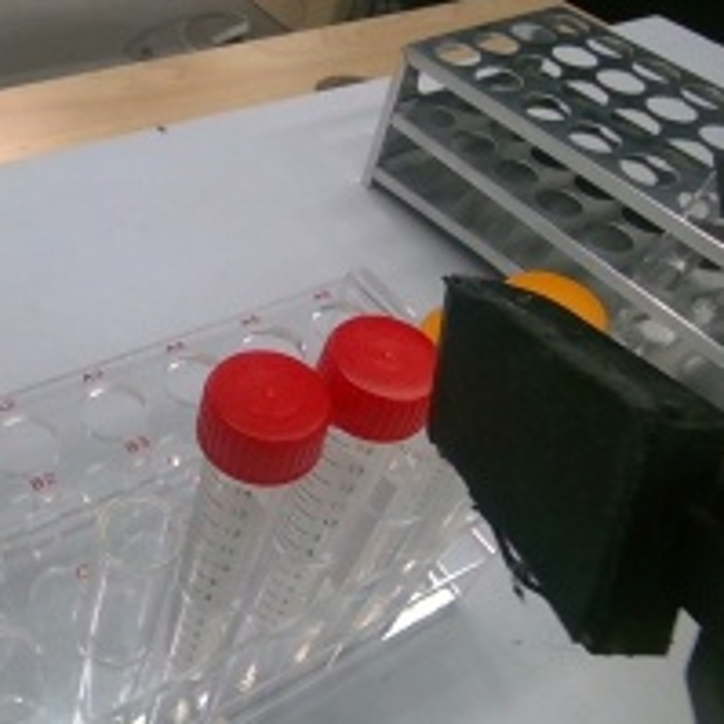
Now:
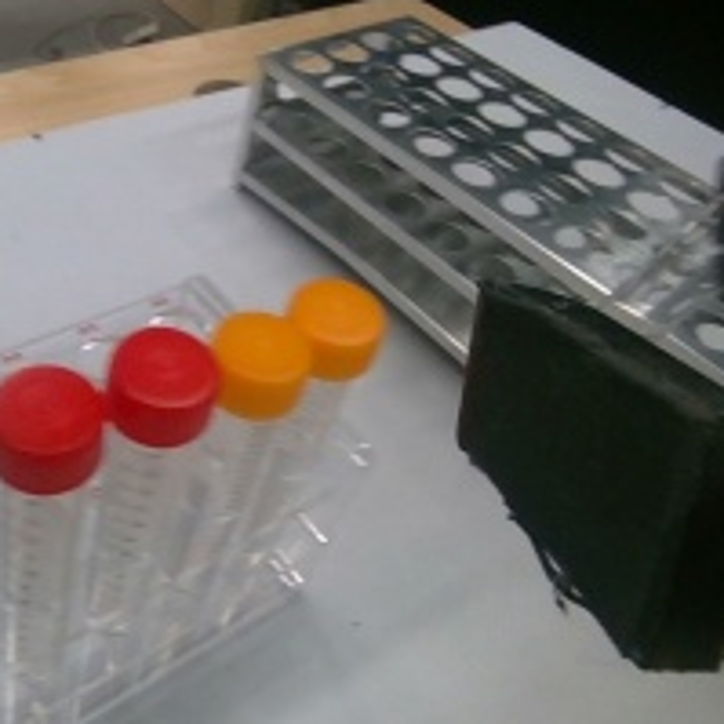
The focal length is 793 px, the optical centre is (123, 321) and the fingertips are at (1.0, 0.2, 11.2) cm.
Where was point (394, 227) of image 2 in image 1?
[549, 226]
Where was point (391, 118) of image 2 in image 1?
[539, 113]
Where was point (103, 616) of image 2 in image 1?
[269, 617]
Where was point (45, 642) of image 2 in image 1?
[215, 640]
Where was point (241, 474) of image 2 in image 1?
[435, 476]
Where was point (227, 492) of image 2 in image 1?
[412, 494]
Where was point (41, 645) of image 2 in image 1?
[211, 643]
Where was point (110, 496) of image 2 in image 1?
[307, 491]
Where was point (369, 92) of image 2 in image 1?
[522, 85]
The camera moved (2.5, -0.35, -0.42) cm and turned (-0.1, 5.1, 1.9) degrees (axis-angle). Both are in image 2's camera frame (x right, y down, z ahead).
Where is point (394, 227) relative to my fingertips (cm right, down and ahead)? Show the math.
Match in image 1: (549, 226)
Lens distortion: small
Without the rotation = (549, 226) rotated by (0.1, -5.1, -1.9) degrees = (459, 216)
Shift in x = 459 - 394 = 65 px
Pixels from centre = 459 - 123 = 336 px
Depth = (focal length * move right - pixels from centre * move ahead) / shift = (793 * 2.5 - 336 * (-0.42)) / 65 = (1982.5 - (-141.12)) / 65 = 2123.62 / 65 = 32.7 cm
Right of the camera = (x - centre x) * depth / focal length = (394 - 123) * 32.7 / 793 = 11.2 cm
Down from the camera = (y - centre y) * depth / focal length = (227 - 321) * 32.7 / 793 = -3.9 cm
Offset = (right, down, depth) - fingertips = (11.2, -3.9, 32.7) - (1.0, 0.2, 11.2) = (10.2, -4.1, 21.5) cm
Between the fingers? no
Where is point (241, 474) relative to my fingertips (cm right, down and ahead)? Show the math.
Match in image 1: (435, 476)
Lens distortion: small
Without the rotation = (435, 476) rotated by (0.1, -5.1, -1.9) degrees = (361, 461)
Shift in x = 361 - 241 = 120 px
Pixels from centre = 361 - 123 = 238 px
Depth = (focal length * move right - pixels from centre * move ahead) / shift = (793 * 2.5 - 238 * (-0.42)) / 120 = (1982.5 - (-99.96)) / 120 = 2082.46 / 120 = 17.4 cm
Right of the camera = (x - centre x) * depth / focal length = (241 - 123) * 17.4 / 793 = 2.6 cm
Down from the camera = (y - centre y) * depth / focal length = (474 - 321) * 17.4 / 793 = 3.4 cm
Offset = (right, down, depth) - fingertips = (2.6, 3.4, 17.4) - (1.0, 0.2, 11.2) = (1.6, 3.2, 6.2) cm
Between the fingers? no
